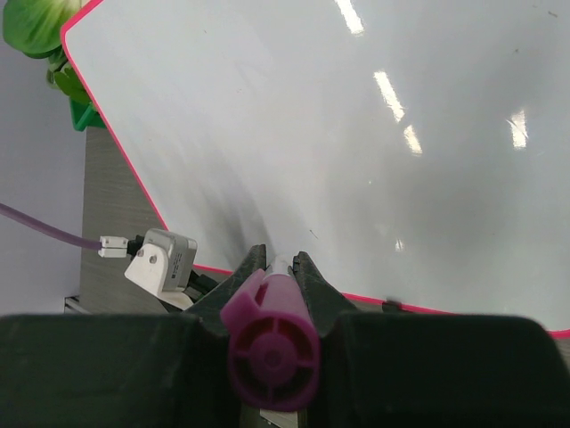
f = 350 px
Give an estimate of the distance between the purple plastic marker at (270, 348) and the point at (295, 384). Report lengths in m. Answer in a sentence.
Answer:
It's about 0.007m.
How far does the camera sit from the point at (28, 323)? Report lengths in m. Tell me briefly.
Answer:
Looks like 0.034m.
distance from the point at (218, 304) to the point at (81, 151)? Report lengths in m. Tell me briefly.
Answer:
Close to 0.830m.
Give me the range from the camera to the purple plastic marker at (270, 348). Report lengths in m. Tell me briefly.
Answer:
Roughly 0.056m from the viewpoint.
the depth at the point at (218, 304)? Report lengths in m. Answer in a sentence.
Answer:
It's 0.084m away.
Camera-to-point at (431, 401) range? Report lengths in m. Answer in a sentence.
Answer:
I'd estimate 0.030m.
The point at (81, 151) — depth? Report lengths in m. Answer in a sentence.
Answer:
I'd say 0.769m.
